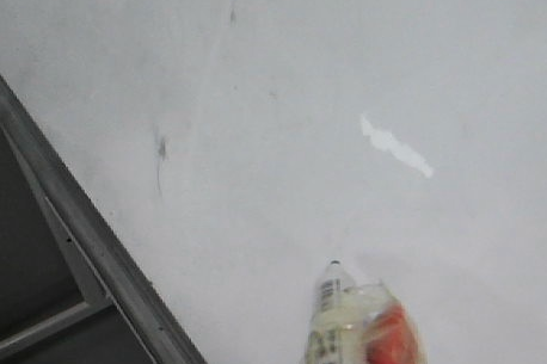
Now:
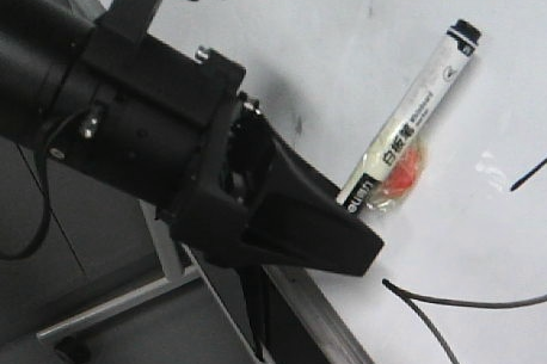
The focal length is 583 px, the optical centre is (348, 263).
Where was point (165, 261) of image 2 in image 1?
[82, 285]
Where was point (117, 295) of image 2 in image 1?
[33, 323]
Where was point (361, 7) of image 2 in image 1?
[222, 11]
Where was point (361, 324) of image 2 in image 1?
out of view
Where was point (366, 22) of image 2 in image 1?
[228, 27]
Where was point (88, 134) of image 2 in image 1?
moved
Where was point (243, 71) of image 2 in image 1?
moved
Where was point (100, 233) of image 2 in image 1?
[7, 258]
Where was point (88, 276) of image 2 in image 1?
out of view
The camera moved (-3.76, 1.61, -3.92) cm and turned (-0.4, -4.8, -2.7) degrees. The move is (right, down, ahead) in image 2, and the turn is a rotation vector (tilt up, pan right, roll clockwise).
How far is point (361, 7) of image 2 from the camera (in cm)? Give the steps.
In image 1: (222, 11)
Lens distortion: small
Without the rotation = (222, 11) rotated by (0.4, 4.8, 2.7) degrees = (284, 5)
Shift in x = 284 - 361 = -77 px
Pixels from centre = 284 - 348 = -64 px
Depth = (focal length · move right - pixels from centre · move ahead) / shift = (583 · (-3.76) - (-64) · (-3.92)) / (-77) = (-2192.08 - 250.88) / (-77) = -2442.96 / (-77) = 31.7 cm
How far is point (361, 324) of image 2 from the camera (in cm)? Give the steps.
In image 1: out of view, so can't triangulate
Estimated depth ≈ 30.5 cm
